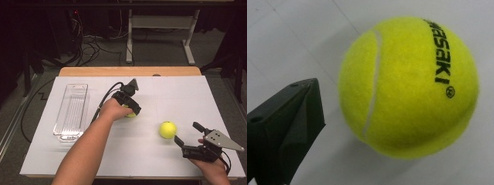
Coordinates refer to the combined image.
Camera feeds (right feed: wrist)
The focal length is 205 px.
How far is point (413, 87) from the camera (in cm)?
7.2
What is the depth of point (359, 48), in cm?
8.2
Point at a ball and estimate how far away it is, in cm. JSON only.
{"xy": [408, 85], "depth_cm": 7.2}
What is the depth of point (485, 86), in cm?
14.3
